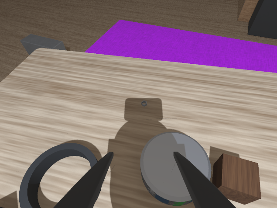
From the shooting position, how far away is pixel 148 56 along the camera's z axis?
397 mm

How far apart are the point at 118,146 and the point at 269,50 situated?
409 mm

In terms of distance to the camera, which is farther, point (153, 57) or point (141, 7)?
point (141, 7)

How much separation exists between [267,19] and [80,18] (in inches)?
77.22

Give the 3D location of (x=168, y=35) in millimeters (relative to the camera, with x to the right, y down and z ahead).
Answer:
(80, -184, 453)

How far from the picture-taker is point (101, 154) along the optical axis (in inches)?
9.76

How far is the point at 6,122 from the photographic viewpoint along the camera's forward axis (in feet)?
0.960

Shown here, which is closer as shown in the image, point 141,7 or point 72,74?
point 72,74

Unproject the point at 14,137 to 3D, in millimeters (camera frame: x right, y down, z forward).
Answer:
(-203, 54, 274)

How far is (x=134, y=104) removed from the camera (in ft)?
1.001

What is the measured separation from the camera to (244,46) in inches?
15.95

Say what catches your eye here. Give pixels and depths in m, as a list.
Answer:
- nut (144, 102): 0.305 m
- block (237, 178): 0.183 m
- can (166, 169): 0.196 m

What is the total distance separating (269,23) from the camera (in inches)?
59.36

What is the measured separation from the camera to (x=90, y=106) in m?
0.308

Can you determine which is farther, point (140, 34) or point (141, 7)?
point (141, 7)

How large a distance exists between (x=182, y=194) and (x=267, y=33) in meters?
1.961

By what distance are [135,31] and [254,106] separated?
0.350 m

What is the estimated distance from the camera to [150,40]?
1.452 feet
